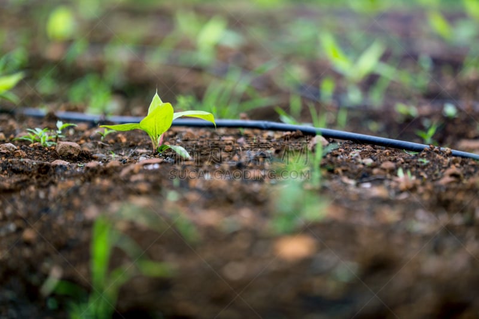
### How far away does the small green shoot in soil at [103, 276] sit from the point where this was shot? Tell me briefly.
70.8 centimeters, roughly.

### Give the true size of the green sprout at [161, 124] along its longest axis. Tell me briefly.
About 15.5 centimeters.

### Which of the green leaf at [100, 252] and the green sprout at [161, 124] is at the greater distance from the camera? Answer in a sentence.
The green sprout, it's more distant.

